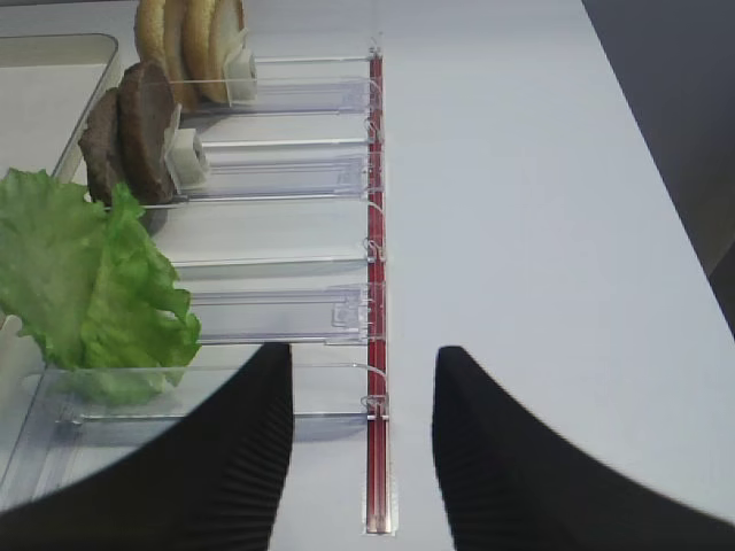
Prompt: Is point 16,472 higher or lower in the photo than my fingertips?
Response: Lower

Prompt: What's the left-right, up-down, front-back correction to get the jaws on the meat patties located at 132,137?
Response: Left: 13.6 centimetres; up: 1.3 centimetres; forward: 22.6 centimetres

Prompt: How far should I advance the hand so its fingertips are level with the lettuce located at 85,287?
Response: 17.7 centimetres

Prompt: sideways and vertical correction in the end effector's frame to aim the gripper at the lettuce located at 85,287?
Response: Left: 15.4 centimetres; down: 6.0 centimetres

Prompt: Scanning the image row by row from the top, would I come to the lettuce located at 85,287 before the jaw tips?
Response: Yes

